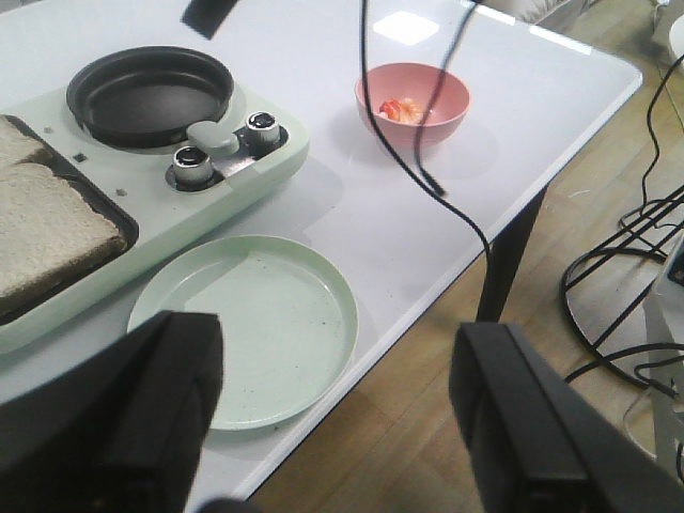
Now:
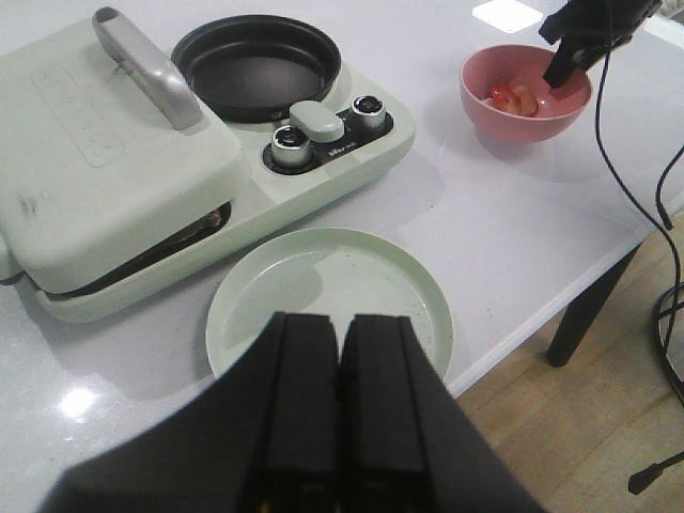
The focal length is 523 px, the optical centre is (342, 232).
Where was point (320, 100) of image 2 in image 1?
[216, 120]
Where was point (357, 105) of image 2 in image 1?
[252, 122]
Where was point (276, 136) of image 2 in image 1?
[176, 157]
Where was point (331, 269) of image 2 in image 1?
[244, 274]
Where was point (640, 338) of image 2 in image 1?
[552, 310]
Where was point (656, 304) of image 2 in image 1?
[562, 278]
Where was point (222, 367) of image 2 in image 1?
hidden
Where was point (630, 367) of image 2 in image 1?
[546, 338]
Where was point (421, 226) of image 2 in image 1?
[324, 225]
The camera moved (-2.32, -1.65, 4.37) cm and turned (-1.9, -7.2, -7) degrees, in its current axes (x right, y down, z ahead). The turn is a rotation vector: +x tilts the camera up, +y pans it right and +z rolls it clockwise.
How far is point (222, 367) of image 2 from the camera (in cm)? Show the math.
Match in image 1: hidden, so can't triangulate
Depth by eye ≈ 37.8 cm
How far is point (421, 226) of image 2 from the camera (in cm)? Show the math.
Match in image 1: (324, 225)
Lens distortion: small
Corrected for the turn = (324, 225) rotated by (1.9, 7.2, 7) degrees = (392, 209)
Shift in x = 392 - 421 = -29 px
Pixels from centre = 392 - 342 = 50 px
Depth = (focal length * move right - pixels from centre * move ahead) / shift = (523 * (-2.32) - 50 * 4.37) / (-29) = (-1213.36 - 218.5) / (-29) = -1431.86 / (-29) = 49.4 cm
